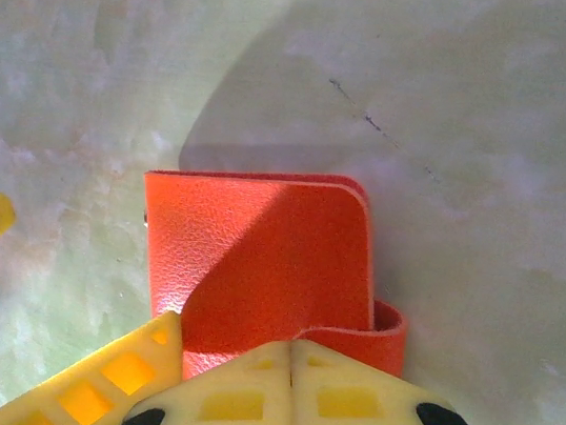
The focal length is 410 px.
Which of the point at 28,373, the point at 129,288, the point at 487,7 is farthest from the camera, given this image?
the point at 28,373

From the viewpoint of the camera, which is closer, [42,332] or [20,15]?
[20,15]

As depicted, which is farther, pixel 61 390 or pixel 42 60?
pixel 42 60

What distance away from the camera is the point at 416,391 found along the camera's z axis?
0.223 feet

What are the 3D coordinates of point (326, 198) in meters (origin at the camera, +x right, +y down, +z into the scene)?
(0.010, -0.003, 0.094)

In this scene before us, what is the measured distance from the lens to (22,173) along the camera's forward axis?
0.593ft

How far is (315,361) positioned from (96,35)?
0.436 feet

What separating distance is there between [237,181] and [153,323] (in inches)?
1.81

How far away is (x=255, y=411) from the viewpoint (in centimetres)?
7.2

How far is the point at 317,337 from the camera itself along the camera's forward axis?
93 millimetres

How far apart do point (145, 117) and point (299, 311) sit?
0.083 meters

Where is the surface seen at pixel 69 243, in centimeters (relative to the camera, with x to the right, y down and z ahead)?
(-8.8, 1.3, 16.9)

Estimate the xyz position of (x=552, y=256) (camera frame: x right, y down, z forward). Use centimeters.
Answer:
(5.5, 0.9, 8.2)

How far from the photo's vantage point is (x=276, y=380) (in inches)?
2.88

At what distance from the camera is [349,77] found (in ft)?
0.323

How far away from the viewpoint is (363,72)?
96mm

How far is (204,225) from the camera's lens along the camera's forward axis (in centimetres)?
11.0

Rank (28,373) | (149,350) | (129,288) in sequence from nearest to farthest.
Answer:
(149,350), (129,288), (28,373)

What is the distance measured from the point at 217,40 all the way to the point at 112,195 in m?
0.070

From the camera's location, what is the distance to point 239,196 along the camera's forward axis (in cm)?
10.4

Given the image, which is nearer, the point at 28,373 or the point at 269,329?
the point at 269,329

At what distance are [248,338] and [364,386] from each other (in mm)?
44
